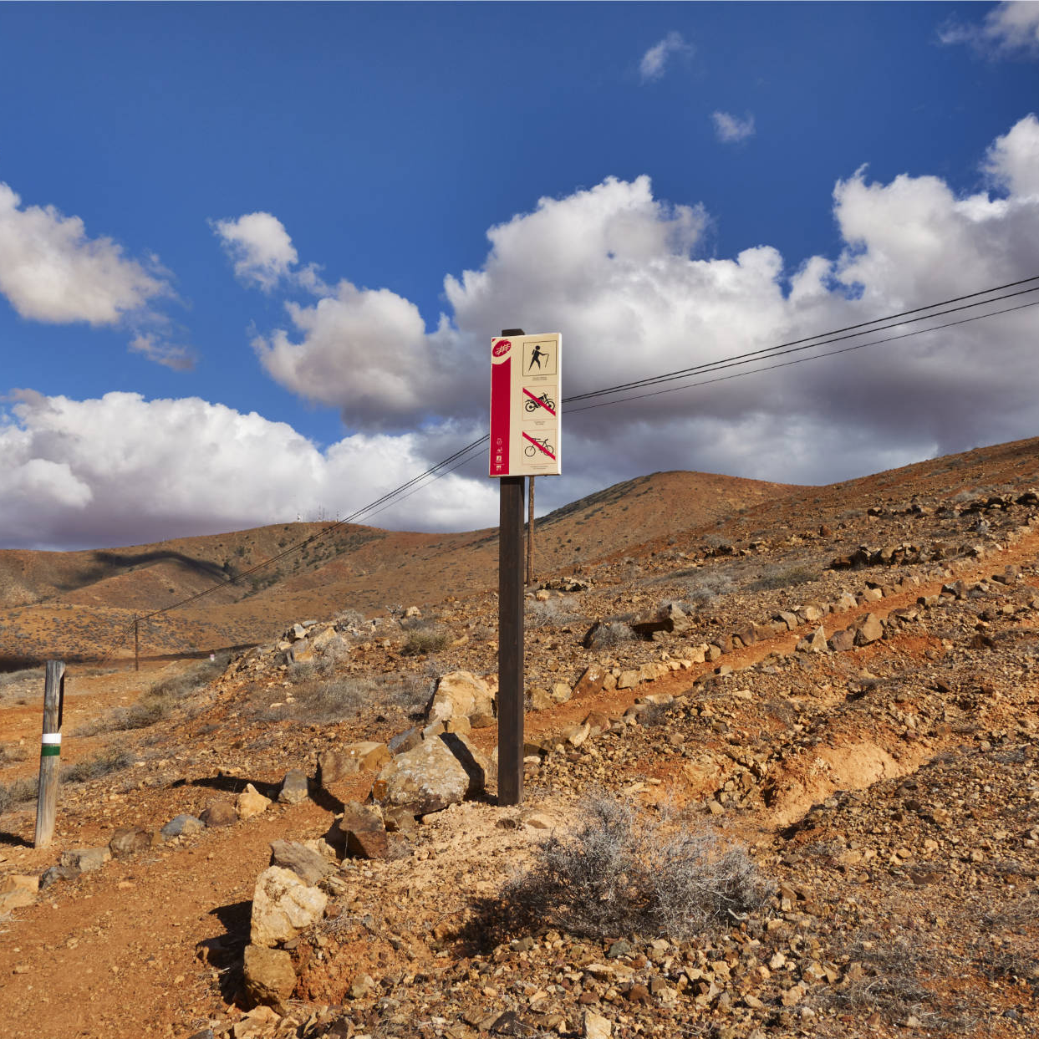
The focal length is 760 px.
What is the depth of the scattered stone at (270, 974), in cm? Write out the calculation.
Opposite edges: (269, 947), (269, 1005)
Actual span ~ 33.4 cm
Span in pixels = 1005 - 947 = 58 px
Distance = focal length * actual span / span in pixels = 760 * 33.4 / 58 = 437.7 cm
